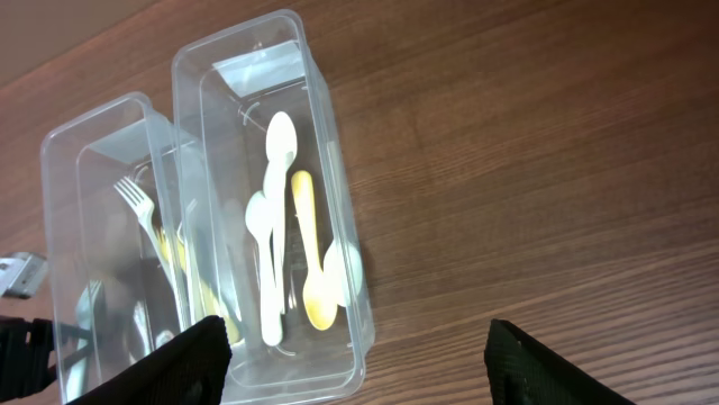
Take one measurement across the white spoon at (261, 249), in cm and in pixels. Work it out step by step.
Real size ≈ 15.9 cm
Opposite edges: (256, 193), (270, 345)
Size in pixels = √((270 - 256)² + (345 - 193)²) = 153 px
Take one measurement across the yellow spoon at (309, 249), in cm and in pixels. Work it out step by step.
Real size ≈ 15.9 cm
Opposite edges: (294, 173), (325, 329)
Size in pixels = √((325 - 294)² + (329 - 173)²) = 159 px
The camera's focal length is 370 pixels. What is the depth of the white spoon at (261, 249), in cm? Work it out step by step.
Depth = focal length × real size / size in pixels = 370 × 15.9 / 153 = 38.5 cm
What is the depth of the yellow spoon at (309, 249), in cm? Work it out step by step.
Depth = focal length × real size / size in pixels = 370 × 15.9 / 159 = 37.0 cm
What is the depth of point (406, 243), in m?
0.36
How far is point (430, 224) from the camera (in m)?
0.35
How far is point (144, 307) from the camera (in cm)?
41.5
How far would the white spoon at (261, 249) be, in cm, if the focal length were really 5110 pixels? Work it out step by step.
Depth = focal length × real size / size in pixels = 5110 × 15.9 / 153 = 531.0 cm
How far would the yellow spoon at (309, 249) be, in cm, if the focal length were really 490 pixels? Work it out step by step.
Depth = focal length × real size / size in pixels = 490 × 15.9 / 159 = 49.0 cm
